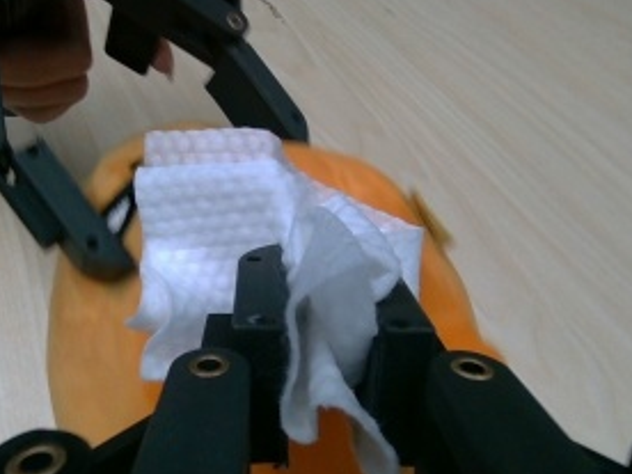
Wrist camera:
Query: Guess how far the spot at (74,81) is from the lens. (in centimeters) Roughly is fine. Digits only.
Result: 18
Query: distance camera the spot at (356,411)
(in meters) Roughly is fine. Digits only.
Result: 0.08
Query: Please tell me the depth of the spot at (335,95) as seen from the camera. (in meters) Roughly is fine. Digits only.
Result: 0.32
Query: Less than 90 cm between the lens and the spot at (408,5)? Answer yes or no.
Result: yes
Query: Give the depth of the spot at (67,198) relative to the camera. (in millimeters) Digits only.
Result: 119
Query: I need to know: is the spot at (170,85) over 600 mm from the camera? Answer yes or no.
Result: no
